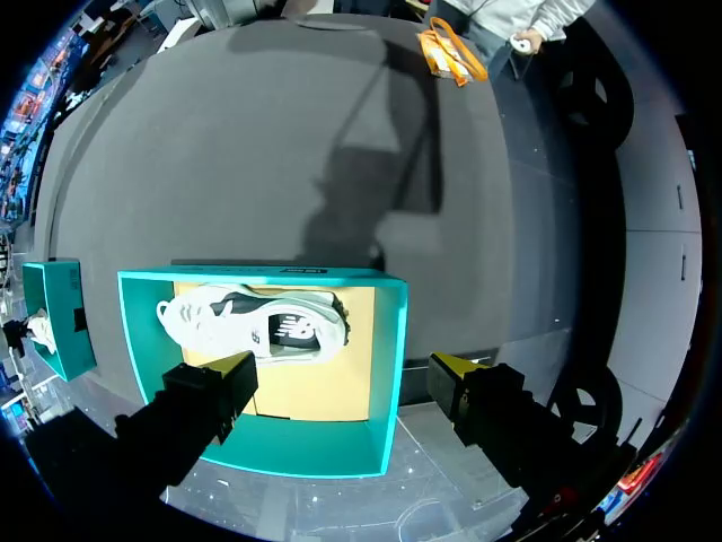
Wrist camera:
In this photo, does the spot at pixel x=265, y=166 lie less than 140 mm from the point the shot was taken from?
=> No.
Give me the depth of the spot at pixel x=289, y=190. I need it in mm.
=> 352
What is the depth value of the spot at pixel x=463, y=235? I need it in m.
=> 0.385
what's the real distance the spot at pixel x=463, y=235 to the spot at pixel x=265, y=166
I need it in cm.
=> 35.4
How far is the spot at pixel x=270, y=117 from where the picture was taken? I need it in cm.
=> 33.7
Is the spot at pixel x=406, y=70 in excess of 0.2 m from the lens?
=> Yes.
